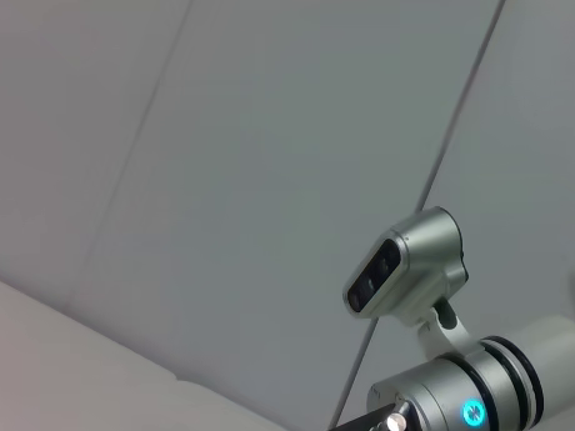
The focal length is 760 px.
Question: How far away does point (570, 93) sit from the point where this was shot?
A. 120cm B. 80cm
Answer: B.

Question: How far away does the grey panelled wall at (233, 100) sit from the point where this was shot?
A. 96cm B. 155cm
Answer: A.

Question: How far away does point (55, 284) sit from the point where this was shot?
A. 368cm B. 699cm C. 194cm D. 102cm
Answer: D.

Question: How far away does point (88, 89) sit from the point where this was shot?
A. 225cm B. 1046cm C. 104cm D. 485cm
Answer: C.

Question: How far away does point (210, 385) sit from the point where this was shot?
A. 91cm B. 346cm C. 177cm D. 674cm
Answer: A.

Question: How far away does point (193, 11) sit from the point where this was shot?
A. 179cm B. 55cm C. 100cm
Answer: C.

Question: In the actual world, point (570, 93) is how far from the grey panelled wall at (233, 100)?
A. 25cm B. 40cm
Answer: B.

